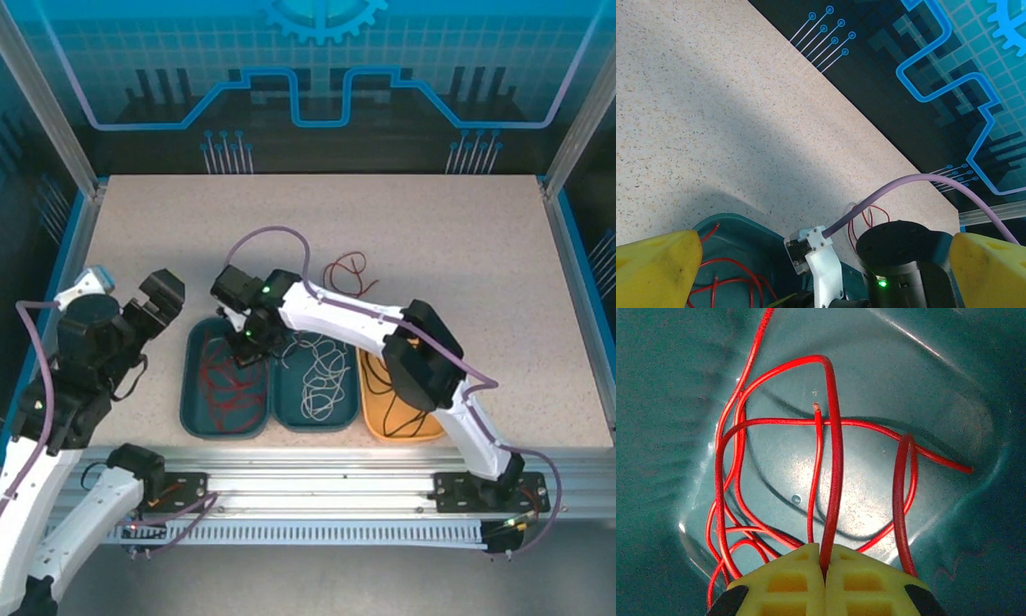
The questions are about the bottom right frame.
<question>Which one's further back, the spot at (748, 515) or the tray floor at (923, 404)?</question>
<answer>The spot at (748, 515) is the farther one.</answer>
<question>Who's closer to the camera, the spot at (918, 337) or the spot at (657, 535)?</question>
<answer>The spot at (918, 337) is the nearer one.</answer>
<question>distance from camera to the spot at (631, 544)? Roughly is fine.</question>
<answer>Depth: 17 cm.</answer>
